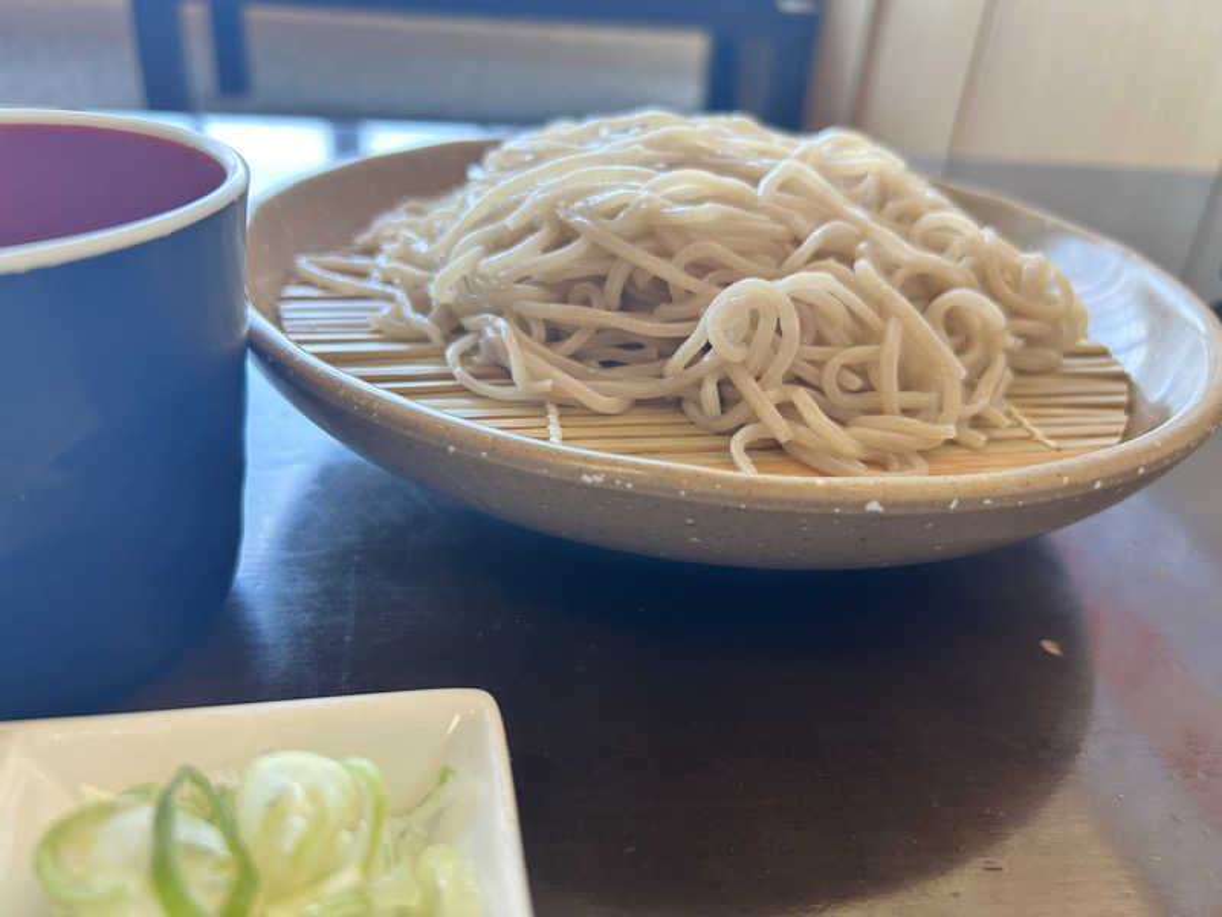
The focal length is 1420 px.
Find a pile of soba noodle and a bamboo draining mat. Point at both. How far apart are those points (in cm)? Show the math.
Pile of soba noodle: at (721, 289), depth ≈ 29.9 cm
Bamboo draining mat: at (665, 430), depth ≈ 28.6 cm
Gap in the image plane ≈ 3.2 cm
Depth gap = 29.9 - 28.6 = 1.3 cm
Distance = √(gap in the image plane² + depth gap²) = √(3.2² + 1.3²) = 3.5 cm
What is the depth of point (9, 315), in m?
0.200
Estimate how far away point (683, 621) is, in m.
0.272
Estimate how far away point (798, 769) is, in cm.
24.4
